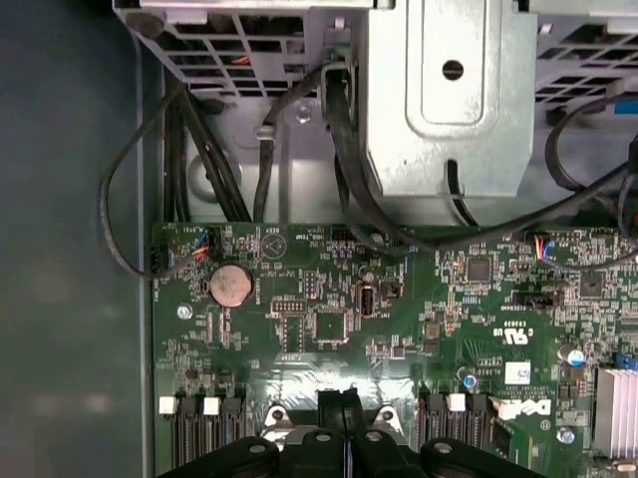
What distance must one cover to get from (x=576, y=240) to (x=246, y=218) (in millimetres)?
168

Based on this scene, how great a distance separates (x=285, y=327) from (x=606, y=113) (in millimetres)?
203

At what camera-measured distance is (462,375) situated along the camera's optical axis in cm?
20.0

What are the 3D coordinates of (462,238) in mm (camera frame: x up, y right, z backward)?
(2, 69, -188)

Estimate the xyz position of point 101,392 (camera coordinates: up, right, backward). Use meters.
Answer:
(-0.059, -0.085, -0.155)

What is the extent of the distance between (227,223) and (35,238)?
0.290 feet

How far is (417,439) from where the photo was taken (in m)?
0.200

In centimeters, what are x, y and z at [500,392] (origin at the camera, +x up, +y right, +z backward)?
(-7.7, 9.4, -20.1)

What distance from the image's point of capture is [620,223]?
0.618 ft

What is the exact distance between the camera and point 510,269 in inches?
7.78

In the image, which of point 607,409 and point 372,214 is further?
point 607,409

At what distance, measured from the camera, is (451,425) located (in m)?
0.197

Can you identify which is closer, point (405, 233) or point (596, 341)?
point (405, 233)

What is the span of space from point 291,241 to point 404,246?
0.055 metres

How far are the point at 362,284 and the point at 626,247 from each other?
13.6 cm

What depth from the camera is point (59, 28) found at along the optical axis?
12.6cm

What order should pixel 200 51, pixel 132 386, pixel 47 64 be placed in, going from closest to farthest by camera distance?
pixel 47 64 < pixel 200 51 < pixel 132 386

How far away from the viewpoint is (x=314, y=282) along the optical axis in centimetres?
19.6

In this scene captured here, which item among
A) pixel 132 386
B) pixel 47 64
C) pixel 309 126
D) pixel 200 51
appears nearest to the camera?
pixel 47 64

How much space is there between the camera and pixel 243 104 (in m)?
0.205

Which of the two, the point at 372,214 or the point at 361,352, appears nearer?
the point at 372,214

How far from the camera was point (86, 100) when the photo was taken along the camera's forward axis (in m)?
0.141

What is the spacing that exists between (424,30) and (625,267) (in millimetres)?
170
